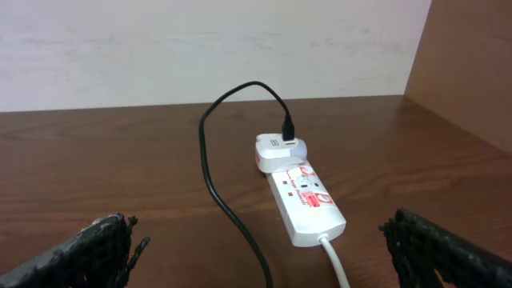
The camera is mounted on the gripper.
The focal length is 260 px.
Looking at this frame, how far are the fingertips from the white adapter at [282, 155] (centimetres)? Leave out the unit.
25.7
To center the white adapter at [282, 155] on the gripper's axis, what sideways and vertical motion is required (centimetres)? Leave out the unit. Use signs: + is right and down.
(3.6, 8.9)
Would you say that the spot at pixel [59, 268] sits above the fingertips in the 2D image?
no
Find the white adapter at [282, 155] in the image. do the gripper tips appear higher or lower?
lower
